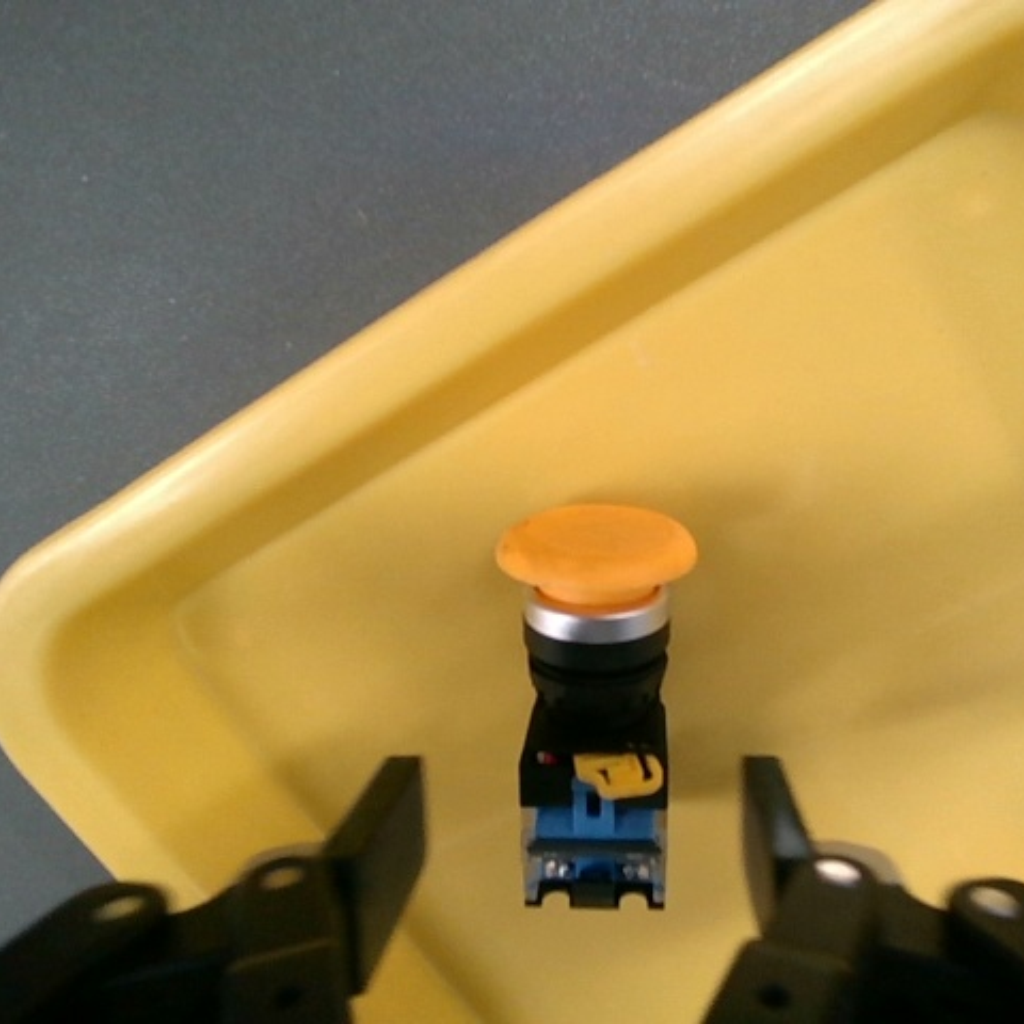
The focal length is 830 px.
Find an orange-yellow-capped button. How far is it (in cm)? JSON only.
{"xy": [592, 555], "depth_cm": 14.8}
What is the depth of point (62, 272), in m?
0.174
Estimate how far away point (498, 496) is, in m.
0.182
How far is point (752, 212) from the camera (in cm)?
15.0
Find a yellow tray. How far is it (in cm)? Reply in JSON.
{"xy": [933, 325], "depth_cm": 16.8}
